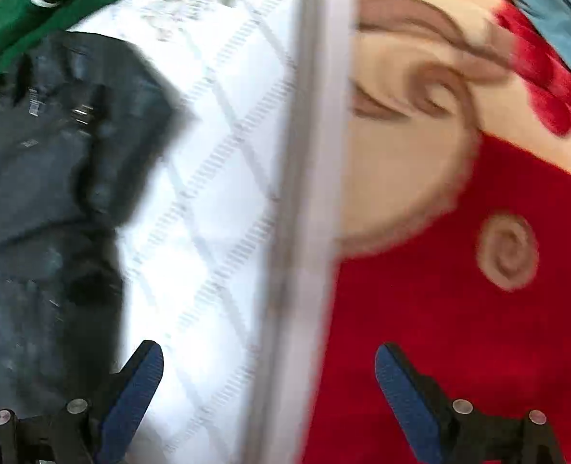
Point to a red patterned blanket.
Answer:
[487,321]

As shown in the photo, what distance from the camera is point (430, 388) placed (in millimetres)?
73

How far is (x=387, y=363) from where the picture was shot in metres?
0.09

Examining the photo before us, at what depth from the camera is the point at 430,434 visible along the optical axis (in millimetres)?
60

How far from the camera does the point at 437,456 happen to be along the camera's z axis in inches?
2.12

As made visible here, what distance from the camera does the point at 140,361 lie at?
83mm

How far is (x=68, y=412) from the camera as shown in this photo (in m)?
0.05

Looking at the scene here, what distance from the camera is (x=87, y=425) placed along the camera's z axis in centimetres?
5.2

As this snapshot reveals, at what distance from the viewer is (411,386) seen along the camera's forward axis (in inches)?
3.03
